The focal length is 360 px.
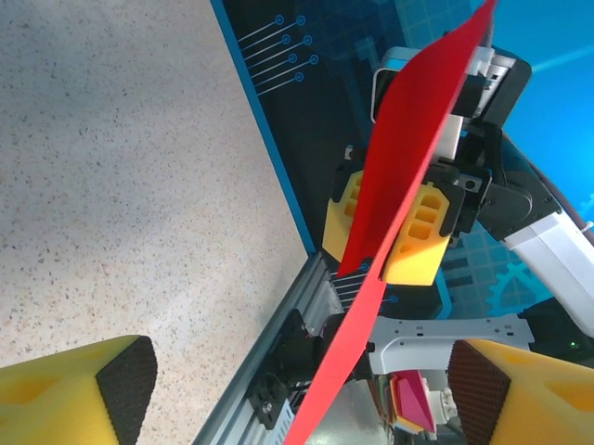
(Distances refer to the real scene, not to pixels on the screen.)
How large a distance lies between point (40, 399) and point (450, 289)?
814mm

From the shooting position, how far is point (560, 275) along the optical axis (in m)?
0.341

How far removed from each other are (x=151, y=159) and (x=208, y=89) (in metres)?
0.207

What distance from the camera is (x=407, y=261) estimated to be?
0.622 feet

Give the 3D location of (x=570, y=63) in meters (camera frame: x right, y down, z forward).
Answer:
(0.435, -0.253, 0.570)

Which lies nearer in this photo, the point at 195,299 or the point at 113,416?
the point at 113,416

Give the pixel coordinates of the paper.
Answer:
(372,298)

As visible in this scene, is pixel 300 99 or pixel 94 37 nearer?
pixel 94 37

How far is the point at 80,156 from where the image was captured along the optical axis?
0.331m

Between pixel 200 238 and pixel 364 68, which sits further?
pixel 364 68

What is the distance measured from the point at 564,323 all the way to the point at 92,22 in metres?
0.625

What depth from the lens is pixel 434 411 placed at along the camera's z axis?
64.7 cm

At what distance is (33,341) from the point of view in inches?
10.19

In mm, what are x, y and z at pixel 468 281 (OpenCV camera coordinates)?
(362, 126, 760)

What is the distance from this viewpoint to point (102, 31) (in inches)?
15.49

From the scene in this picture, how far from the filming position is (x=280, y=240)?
663 mm

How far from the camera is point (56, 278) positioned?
0.284 meters

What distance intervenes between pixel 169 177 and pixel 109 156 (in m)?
0.082
